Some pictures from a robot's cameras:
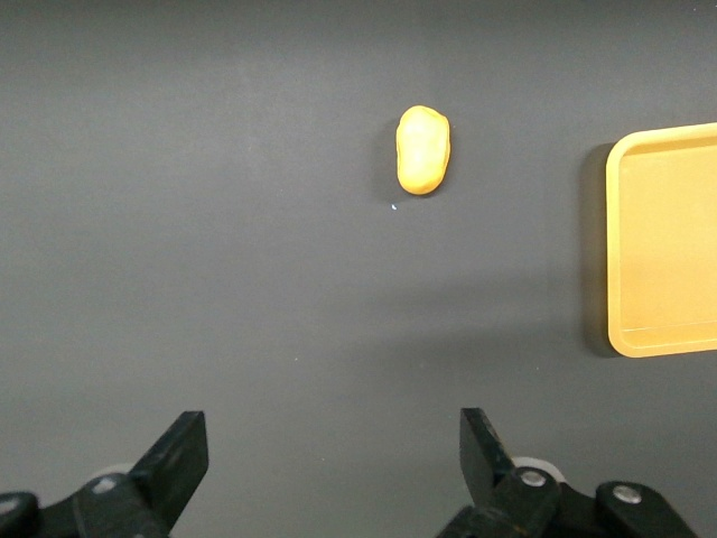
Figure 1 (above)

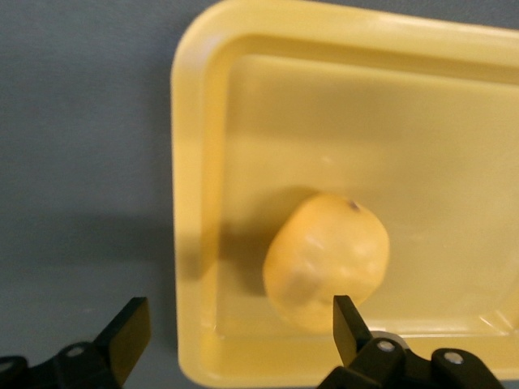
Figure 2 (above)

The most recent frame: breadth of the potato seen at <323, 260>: 0.085 meters
